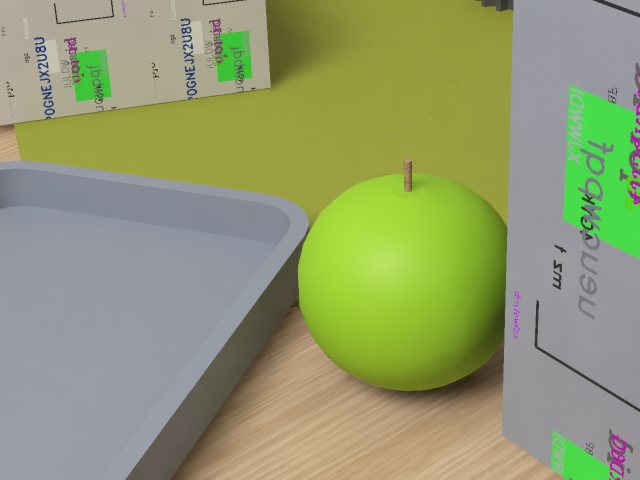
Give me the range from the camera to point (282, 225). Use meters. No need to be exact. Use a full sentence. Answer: The camera sees point (282, 225) at a depth of 0.54 m.
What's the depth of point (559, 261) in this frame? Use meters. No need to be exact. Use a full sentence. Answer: Point (559, 261) appears at a camera distance of 0.40 m.
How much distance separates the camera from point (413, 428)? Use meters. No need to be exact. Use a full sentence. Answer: The camera is separated from point (413, 428) by 0.46 m.
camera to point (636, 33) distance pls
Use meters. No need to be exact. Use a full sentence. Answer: In camera coordinates, point (636, 33) has a depth of 0.35 m.
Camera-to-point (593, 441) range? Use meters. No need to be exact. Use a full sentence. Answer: From the lens, point (593, 441) is about 0.41 m away.
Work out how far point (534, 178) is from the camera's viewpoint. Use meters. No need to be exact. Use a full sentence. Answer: From the viewpoint of this photo, point (534, 178) is 0.40 m away.
